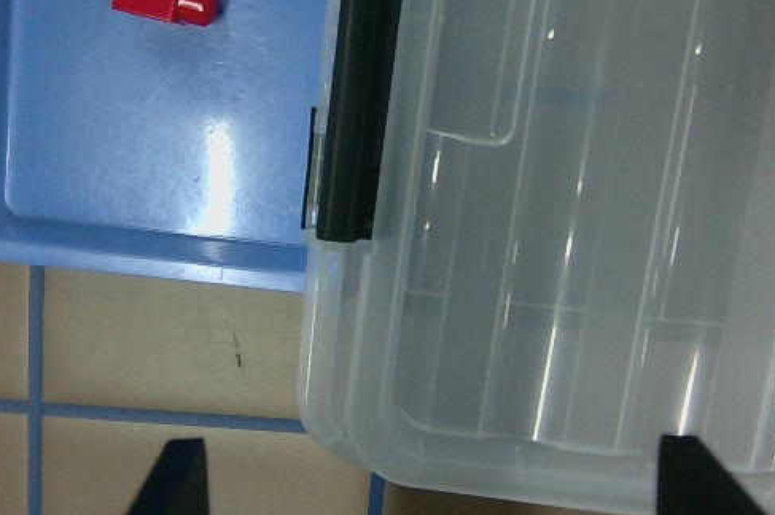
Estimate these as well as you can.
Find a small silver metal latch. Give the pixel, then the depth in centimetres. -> Small silver metal latch not found
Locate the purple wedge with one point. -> No purple wedge visible
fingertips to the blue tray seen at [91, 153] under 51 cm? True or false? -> True
